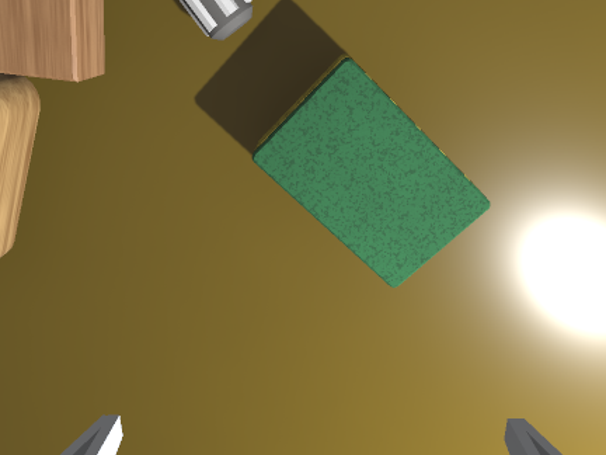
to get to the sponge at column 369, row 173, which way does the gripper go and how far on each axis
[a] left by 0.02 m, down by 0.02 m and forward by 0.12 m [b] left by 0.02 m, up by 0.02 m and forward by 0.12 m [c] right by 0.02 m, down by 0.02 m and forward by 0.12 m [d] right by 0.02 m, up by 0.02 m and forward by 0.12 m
d
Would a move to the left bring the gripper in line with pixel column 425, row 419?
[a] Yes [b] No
b
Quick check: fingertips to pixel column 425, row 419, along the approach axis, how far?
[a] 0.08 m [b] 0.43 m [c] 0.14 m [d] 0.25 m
c
